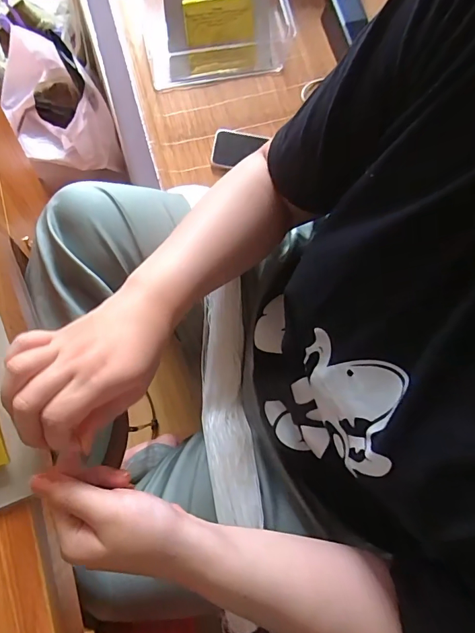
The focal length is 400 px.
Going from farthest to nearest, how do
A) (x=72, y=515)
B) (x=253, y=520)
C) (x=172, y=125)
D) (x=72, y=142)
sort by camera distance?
1. (x=72, y=142)
2. (x=172, y=125)
3. (x=253, y=520)
4. (x=72, y=515)

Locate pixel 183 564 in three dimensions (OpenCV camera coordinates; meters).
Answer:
(-0.039, 0.166, 0.262)

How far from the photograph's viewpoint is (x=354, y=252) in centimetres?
31.6

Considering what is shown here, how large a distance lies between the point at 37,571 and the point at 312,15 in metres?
1.004

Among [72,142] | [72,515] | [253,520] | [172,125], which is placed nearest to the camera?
[72,515]

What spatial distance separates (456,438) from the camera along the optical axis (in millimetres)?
257

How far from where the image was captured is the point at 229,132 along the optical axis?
759mm

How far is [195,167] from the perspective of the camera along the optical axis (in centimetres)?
73.3

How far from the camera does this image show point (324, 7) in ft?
2.767

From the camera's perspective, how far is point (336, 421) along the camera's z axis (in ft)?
1.163

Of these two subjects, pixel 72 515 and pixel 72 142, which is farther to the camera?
pixel 72 142

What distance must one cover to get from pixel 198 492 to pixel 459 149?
0.404 metres

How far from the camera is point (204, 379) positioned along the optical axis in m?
0.507

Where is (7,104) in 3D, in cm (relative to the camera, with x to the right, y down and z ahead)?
(-60.8, -55.2, 97.0)

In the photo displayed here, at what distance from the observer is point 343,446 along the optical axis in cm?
35.4

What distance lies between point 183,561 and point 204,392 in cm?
25.5

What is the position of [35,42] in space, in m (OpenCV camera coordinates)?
(-0.493, -0.657, 0.910)

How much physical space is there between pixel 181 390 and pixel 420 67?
0.846 m

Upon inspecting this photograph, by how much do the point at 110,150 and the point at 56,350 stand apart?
0.860 metres

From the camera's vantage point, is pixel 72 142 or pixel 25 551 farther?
pixel 72 142

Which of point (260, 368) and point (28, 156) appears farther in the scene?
point (28, 156)

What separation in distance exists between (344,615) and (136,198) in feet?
1.531

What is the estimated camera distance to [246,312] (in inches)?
20.03
